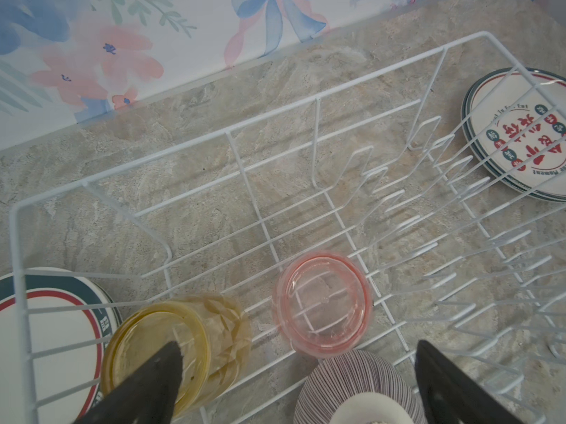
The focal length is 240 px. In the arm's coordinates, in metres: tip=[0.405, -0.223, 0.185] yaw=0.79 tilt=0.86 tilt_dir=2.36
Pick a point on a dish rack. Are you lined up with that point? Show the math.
Dish rack: pixel (500, 274)
Spot straight below the gripper: (295, 344)
Gap right in the picture: about 0.236 m
Gap up in the picture: about 0.058 m
Picture right, in the arm's axes = (cos(yaw), sin(yaw)) = (cos(0.79), sin(0.79)) = (0.704, 0.710)
Picture up, in the arm's axes = (-sin(yaw), cos(yaw)) = (-0.710, 0.704)
Move = gap right * picture right + gap up * picture up = 0.236 * (0.704, 0.710) + 0.058 * (-0.710, 0.704) = (0.125, 0.208) m
New position = tip + move = (0.405, -0.223) + (0.125, 0.208) = (0.530, -0.015) m
Length of the move = sqrt(0.125^2 + 0.208^2) = 0.243 m
Lined up (within 0.02 m)? 0.243 >= 0.02, so no
